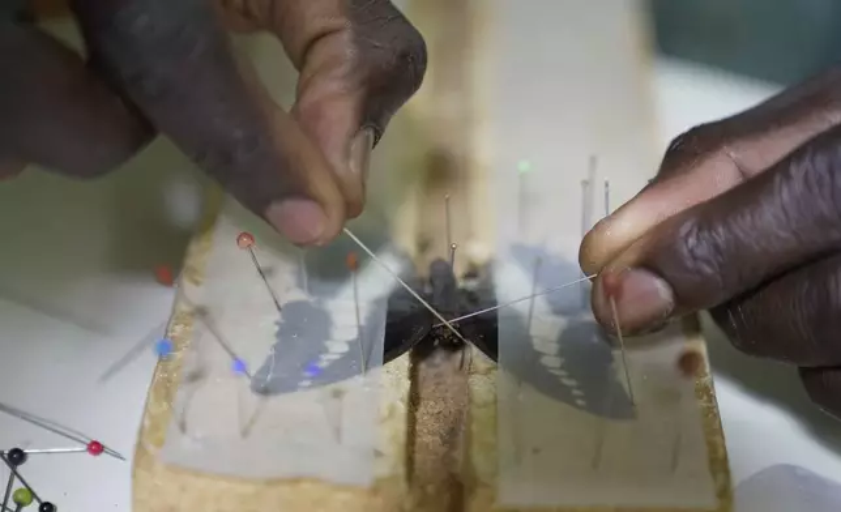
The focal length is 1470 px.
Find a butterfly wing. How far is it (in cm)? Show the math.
Location: (567, 350)
Edge pixels: (515, 244), (600, 416)
Apparent span = √((600 − 515)² + (416 − 244)²) = 192 px
Real span ≈ 2.8 cm
Depth = focal length × real span / apparent span = 1470 × 2.8 / 192 = 21.4 cm
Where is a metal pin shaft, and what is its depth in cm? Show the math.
Location: (520, 299)
Edge pixels: (434, 325), (597, 274)
Apparent span = √((597 − 434)² + (325 − 274)²) = 171 px
Real span ≈ 2.6 cm
Depth = focal length × real span / apparent span = 1470 × 2.6 / 171 = 22.4 cm
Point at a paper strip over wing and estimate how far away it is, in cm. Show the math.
Location: (284, 367)
Edge pixels: (255, 477), (320, 250)
Apparent span = √((320 − 255)² + (477 − 250)²) = 236 px
Real span ≈ 3.4 cm
Depth = focal length × real span / apparent span = 1470 × 3.4 / 236 = 21.2 cm
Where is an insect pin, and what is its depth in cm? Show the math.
Location: (355, 286)
Edge pixels: (351, 252), (363, 376)
Apparent span = √((363 − 351)² + (376 − 252)²) = 125 px
Real span ≈ 1.9 cm
Depth = focal length × real span / apparent span = 1470 × 1.9 / 125 = 22.3 cm
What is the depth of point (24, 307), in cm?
22.9
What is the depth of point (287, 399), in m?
0.210
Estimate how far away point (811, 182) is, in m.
0.192
